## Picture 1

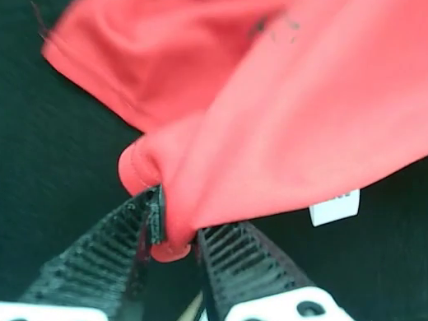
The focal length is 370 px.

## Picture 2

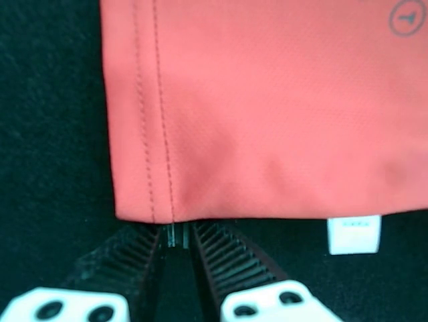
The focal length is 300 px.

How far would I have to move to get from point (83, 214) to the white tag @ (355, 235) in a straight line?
about 107 millimetres
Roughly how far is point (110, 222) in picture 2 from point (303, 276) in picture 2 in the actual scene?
about 82 millimetres
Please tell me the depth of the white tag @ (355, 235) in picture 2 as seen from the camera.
about 123 millimetres
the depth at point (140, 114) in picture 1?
about 212 millimetres
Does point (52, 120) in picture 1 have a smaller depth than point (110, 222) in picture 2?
no
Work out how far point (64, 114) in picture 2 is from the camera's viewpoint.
about 110 millimetres
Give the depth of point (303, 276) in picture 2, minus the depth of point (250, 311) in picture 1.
48 millimetres
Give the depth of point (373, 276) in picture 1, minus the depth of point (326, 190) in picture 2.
134 millimetres
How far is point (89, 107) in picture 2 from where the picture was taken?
about 110 millimetres
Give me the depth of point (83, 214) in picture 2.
about 116 millimetres
